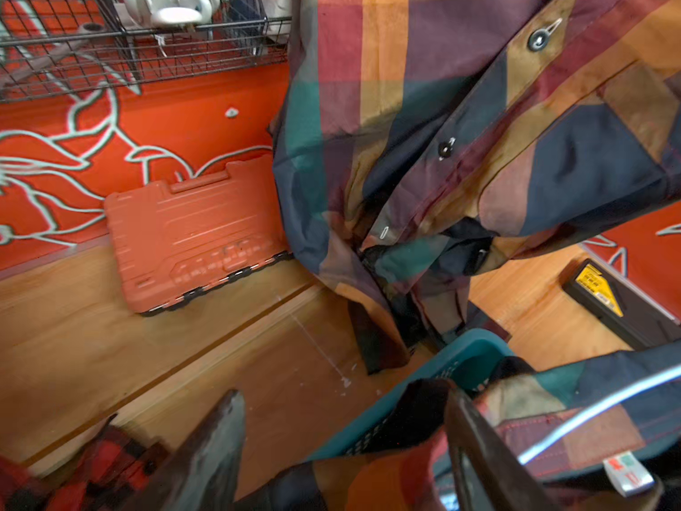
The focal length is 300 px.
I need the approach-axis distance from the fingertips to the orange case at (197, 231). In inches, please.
12.9 inches

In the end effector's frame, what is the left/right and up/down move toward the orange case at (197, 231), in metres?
Left 0.216 metres / down 0.107 metres

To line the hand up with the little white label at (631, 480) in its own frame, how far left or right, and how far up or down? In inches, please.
Right 5.7 inches / down 3.4 inches

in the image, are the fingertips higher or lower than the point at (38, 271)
Lower

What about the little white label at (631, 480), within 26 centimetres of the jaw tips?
Yes

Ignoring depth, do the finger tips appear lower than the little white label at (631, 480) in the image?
No

